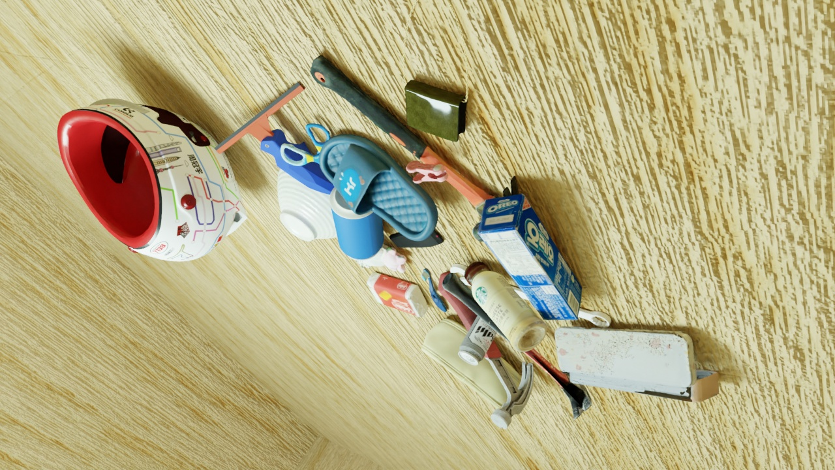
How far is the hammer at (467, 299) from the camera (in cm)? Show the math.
Edge pixels: (447, 273), (586, 410)
True size across the line of sight ≈ 32.1 cm
Size in the image = √((586 − 447)² + (410 − 273)²) = 195 px
Focal length ≈ 600 px
Distance = focal length × true size / size in the image = 600 × 32.1 / 195 = 98.8 cm
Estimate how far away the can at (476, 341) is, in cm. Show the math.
Edge pixels: (486, 322), (464, 361)
True size across the line of sight ≈ 7.7 cm
Size in the image = √((486 − 464)² + (361 − 322)²) = 45 px
Distance = focal length × true size / size in the image = 600 × 7.7 / 45 = 102.7 cm
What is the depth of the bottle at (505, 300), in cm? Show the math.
Edge pixels: (469, 265), (538, 344)
True size across the line of sight ≈ 15.8 cm
Size in the image = √((538 − 469)² + (344 − 265)²) = 105 px
Distance = focal length × true size / size in the image = 600 × 15.8 / 105 = 90.3 cm
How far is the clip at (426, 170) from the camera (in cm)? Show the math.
Edge pixels: (408, 172), (445, 170)
True size across the line of sight ≈ 4.7 cm
Size in the image = √((445 − 408)² + (172 − 170)²) = 37 px
Distance = focal length × true size / size in the image = 600 × 4.7 / 37 = 76.2 cm
